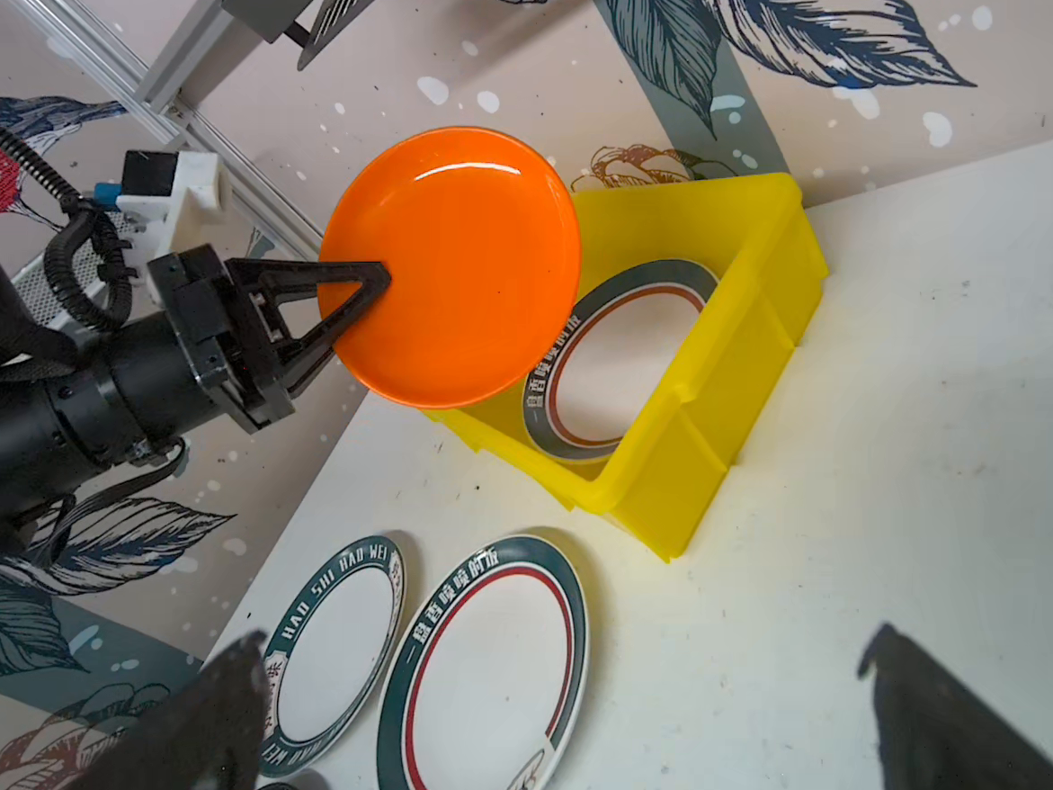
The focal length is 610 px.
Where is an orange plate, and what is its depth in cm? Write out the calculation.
Position in the image: (458, 206)
Edges: (433, 131), (474, 402)
Size in pixels = sqrt((474 - 433)^2 + (402 - 131)^2) = 274 px
Physical size ≈ 14.8 cm
Distance = focal length * physical size / size in pixels = 610 * 14.8 / 274 = 32.9 cm
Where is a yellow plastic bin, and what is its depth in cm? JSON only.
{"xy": [643, 232], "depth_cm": 55.1}
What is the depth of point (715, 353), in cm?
34.9
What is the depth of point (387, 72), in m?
0.621
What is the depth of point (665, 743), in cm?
32.0
